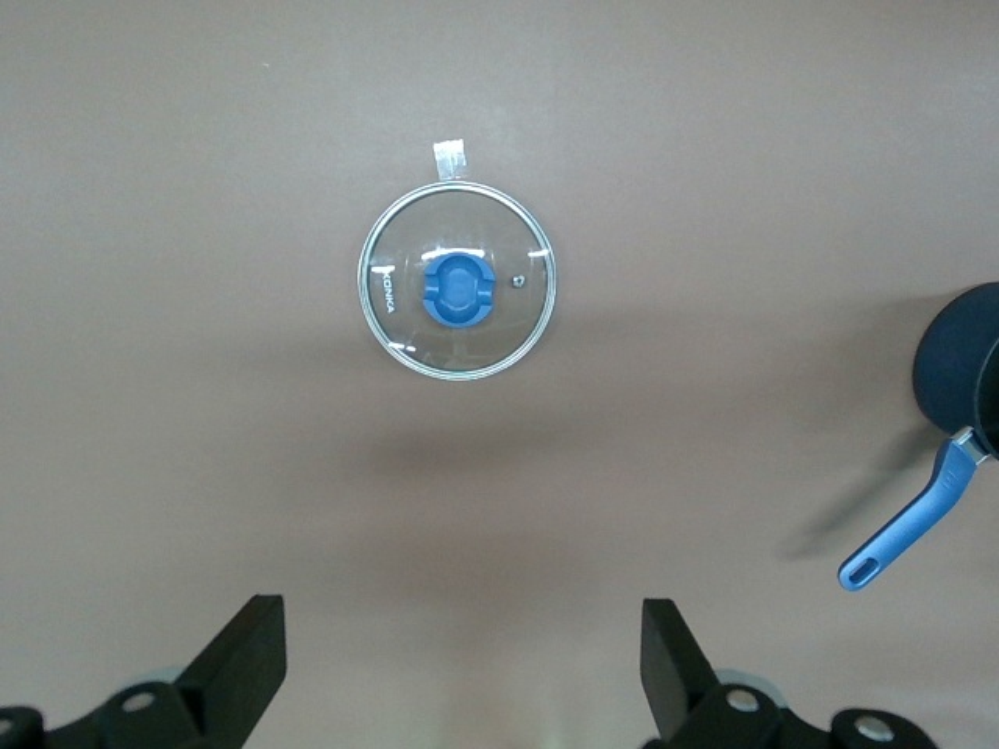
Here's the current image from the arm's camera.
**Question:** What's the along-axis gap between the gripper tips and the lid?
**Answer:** 32.9 centimeters.

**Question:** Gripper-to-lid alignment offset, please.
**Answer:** Move 2.8 centimeters to the left and 12.0 centimeters up to align with the lid.

